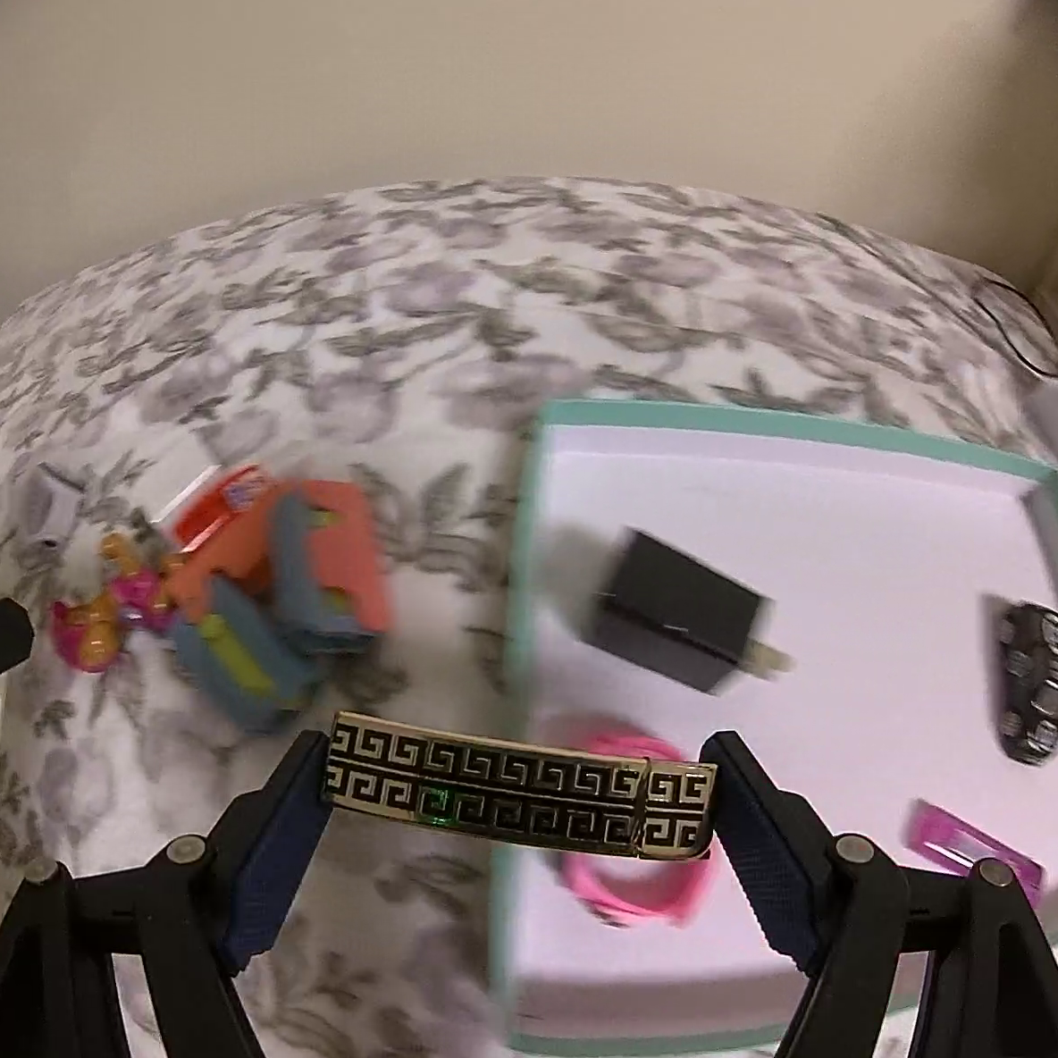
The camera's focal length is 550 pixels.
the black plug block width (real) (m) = 0.048
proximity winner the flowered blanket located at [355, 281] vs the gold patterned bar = gold patterned bar
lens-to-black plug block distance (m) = 0.155
